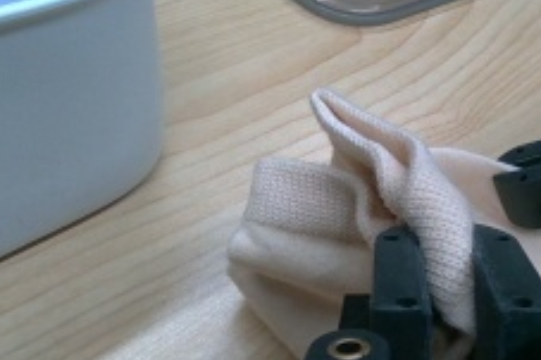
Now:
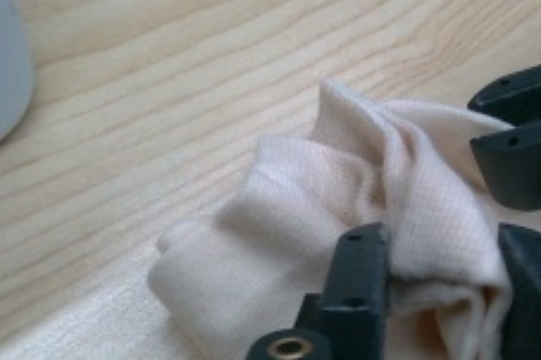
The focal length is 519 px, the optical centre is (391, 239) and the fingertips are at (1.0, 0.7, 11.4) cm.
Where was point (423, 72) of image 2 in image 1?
[449, 136]
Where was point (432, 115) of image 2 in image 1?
[457, 158]
